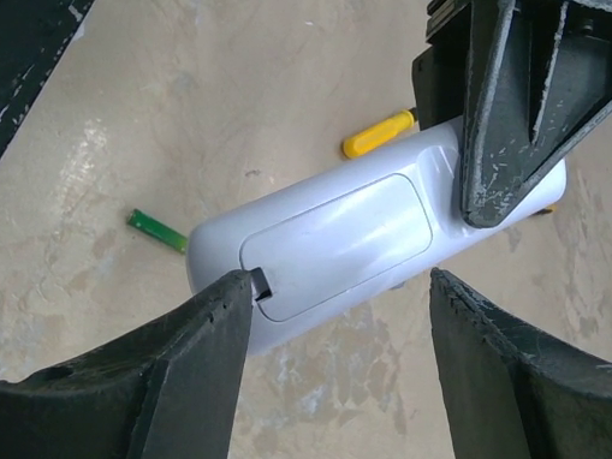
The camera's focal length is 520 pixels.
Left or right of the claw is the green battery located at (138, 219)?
left
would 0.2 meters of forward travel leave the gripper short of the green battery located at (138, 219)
no
